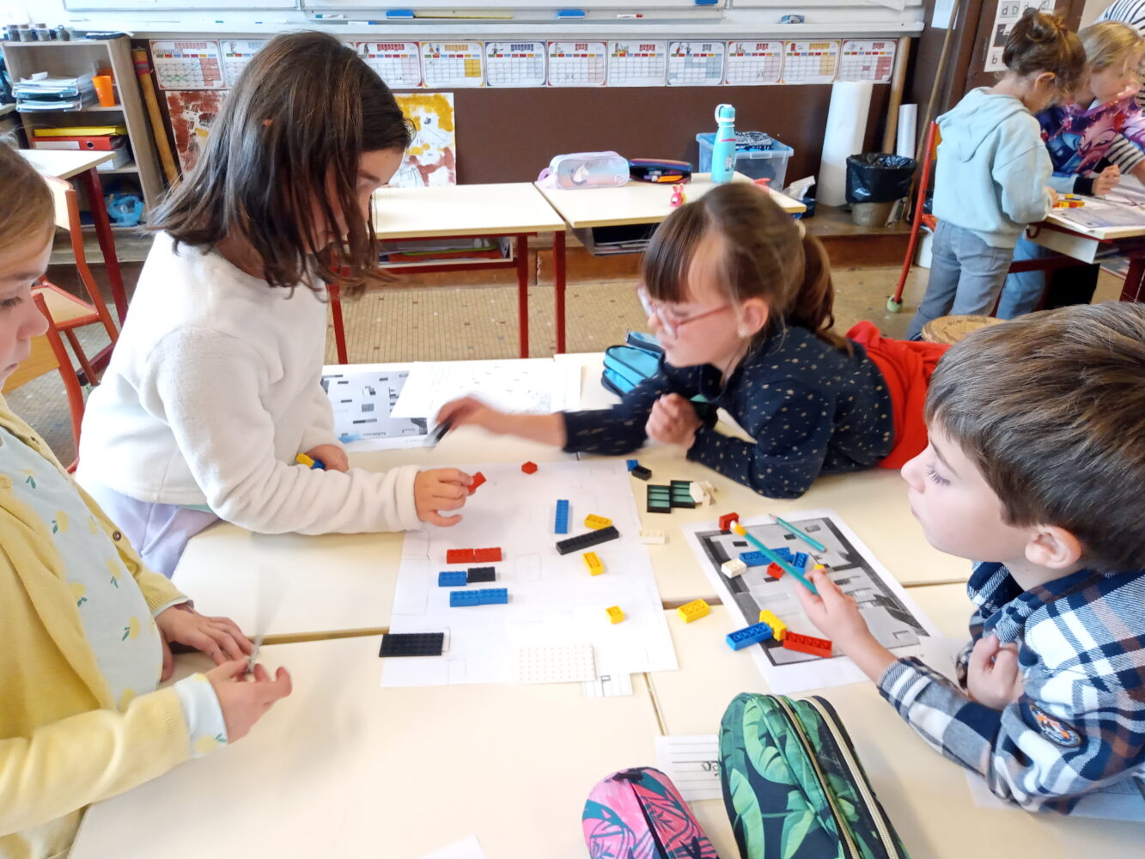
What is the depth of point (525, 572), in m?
0.92
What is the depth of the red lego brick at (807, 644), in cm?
84.3
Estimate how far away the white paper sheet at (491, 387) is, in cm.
153.9
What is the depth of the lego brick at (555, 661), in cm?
81.6
